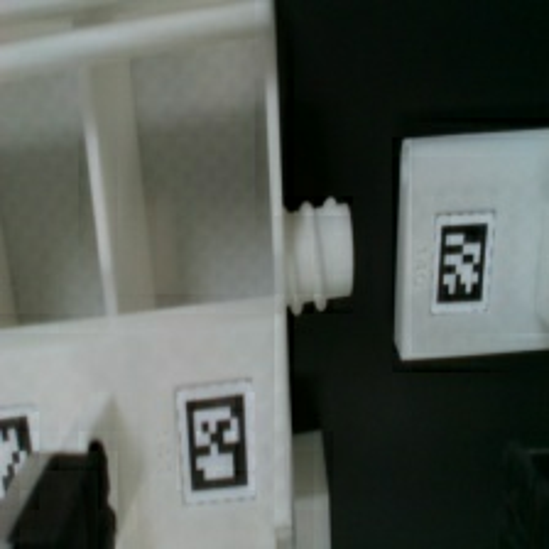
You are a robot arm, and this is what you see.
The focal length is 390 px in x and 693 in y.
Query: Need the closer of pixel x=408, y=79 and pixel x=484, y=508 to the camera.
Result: pixel x=408, y=79
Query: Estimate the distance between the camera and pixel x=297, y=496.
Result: 6.8in
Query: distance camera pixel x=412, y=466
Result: 7.9in
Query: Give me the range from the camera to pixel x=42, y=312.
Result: 7.2in
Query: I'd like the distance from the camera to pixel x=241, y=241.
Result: 7.0in
